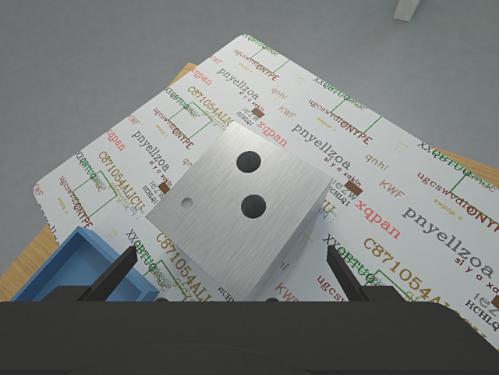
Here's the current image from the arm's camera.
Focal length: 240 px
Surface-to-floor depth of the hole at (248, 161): 0.037 metres
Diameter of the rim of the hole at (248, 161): 0.026 metres
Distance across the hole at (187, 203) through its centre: 0.012 metres
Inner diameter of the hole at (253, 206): 0.024 metres
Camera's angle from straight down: 25°
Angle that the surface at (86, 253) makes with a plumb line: 90°
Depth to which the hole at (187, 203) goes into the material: 0.003 metres
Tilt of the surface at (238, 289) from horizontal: 0°
